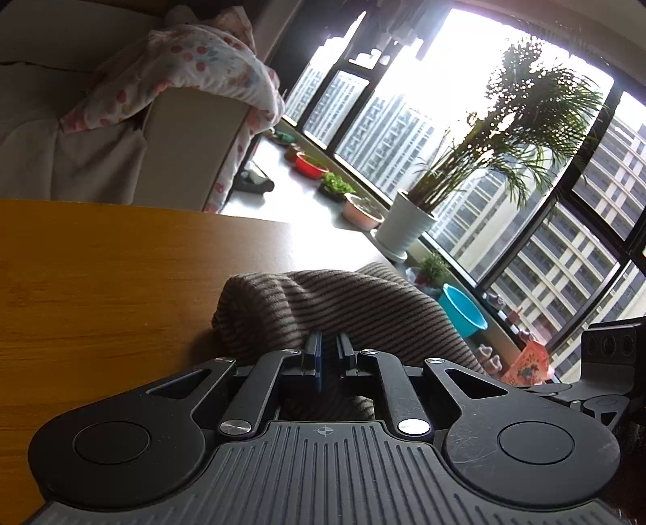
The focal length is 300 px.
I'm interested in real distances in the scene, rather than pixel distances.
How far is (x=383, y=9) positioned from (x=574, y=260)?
7.200 ft

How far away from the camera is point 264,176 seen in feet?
5.850

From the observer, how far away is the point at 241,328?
0.480ft

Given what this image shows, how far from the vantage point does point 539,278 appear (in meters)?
1.676

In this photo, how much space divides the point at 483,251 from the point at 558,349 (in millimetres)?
898

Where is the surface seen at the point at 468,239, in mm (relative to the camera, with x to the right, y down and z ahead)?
(1043, -206, 2021)

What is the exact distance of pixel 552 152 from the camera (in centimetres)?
142.0

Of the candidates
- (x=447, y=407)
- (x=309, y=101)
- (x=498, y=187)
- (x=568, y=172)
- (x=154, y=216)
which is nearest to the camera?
(x=447, y=407)

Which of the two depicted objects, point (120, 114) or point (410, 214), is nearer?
point (120, 114)

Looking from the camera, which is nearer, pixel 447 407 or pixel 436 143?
pixel 447 407

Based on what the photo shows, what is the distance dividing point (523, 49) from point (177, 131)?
2.128 metres

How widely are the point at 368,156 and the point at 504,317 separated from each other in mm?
1835

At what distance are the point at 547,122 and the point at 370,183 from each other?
164.4 centimetres

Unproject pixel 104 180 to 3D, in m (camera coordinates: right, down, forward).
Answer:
(-0.478, -0.190, 0.513)

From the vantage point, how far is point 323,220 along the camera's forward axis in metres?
2.044

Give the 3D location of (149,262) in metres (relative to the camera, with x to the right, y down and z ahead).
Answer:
(-0.131, -0.004, 0.201)

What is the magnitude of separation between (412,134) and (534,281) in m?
1.538

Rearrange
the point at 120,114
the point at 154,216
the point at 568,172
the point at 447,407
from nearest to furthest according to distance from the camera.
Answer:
the point at 447,407
the point at 154,216
the point at 120,114
the point at 568,172

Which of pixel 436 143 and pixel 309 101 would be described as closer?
pixel 436 143

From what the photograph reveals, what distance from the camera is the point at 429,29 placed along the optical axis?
1.582 meters

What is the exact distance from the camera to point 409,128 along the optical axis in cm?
235.2

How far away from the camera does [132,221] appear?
8.73 inches

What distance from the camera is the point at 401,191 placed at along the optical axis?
1.973 m
